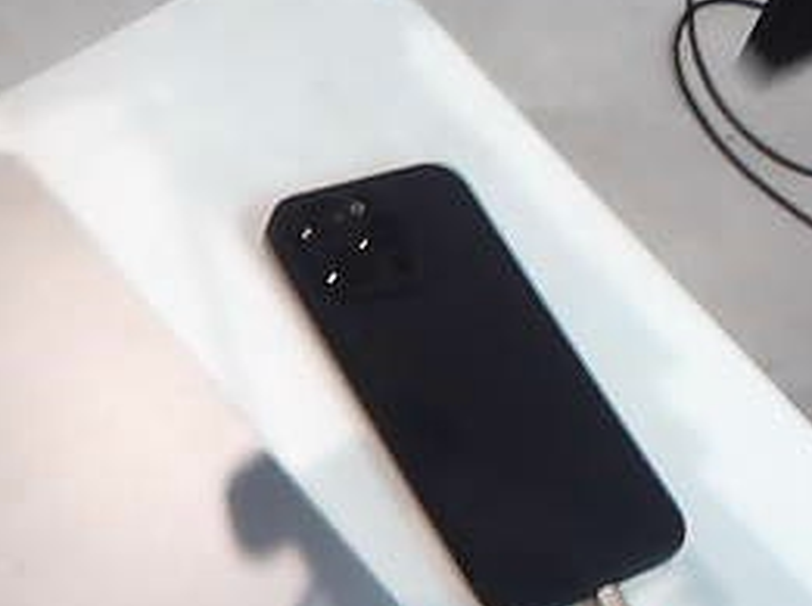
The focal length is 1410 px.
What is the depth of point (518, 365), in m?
0.463
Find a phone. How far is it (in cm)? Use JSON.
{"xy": [546, 505], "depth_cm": 44.0}
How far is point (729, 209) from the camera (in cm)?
157.7
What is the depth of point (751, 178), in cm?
161.4
